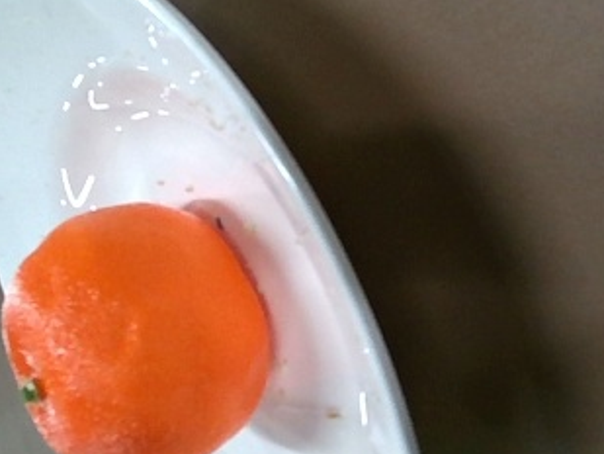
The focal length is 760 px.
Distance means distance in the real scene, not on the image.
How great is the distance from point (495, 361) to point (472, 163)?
1.62 inches

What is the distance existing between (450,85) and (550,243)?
1.32 inches

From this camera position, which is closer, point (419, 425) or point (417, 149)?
point (417, 149)

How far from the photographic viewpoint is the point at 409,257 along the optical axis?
16.0cm

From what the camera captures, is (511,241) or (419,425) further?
(419,425)

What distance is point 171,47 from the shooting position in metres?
0.170

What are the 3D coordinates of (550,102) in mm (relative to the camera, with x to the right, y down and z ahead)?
(40, -20, 121)

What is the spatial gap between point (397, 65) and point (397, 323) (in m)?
0.059

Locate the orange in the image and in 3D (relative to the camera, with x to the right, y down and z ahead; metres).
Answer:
(131, 343), at (-0.038, 0.026, 0.174)

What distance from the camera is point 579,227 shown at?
0.408 ft

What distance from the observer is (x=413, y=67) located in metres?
0.142

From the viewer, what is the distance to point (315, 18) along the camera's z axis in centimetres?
15.8

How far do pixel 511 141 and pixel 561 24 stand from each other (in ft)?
0.074

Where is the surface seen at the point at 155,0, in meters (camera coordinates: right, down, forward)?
(-0.027, -0.041, 0.140)

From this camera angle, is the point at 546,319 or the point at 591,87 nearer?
the point at 591,87

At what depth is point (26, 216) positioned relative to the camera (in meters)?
0.272

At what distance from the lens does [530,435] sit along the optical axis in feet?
0.488

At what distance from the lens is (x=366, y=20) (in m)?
0.147
